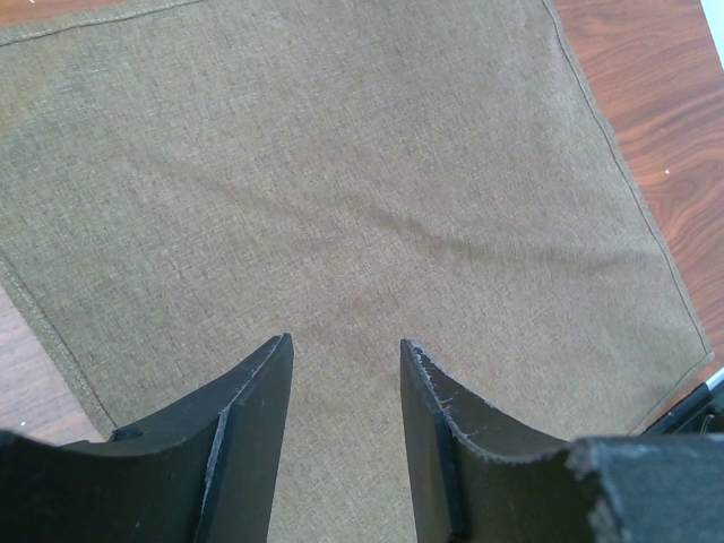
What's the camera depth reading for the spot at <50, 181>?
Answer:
The camera is 248 mm from the spot at <50, 181>.
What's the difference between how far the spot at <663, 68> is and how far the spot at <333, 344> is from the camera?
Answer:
Just about 156 mm.
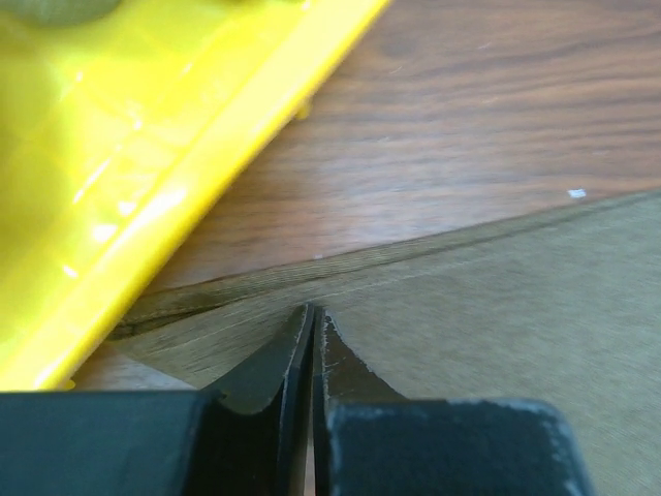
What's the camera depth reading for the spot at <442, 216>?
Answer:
The camera is 159 mm from the spot at <442, 216>.
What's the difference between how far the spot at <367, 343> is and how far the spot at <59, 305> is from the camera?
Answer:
Just about 71 mm.
